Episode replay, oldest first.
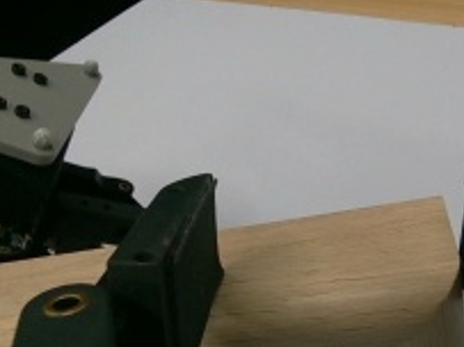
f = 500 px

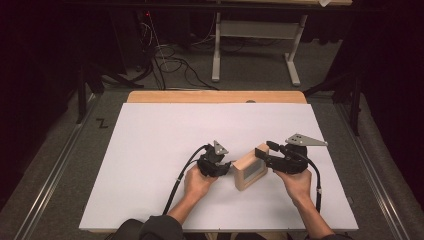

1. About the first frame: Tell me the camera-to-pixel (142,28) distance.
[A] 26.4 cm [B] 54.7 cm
B
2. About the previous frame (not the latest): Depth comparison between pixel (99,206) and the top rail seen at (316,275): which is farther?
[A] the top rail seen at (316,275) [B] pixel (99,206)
B
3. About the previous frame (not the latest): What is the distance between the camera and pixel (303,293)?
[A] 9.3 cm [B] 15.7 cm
A
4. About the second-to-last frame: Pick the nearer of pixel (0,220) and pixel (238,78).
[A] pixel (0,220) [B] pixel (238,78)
A
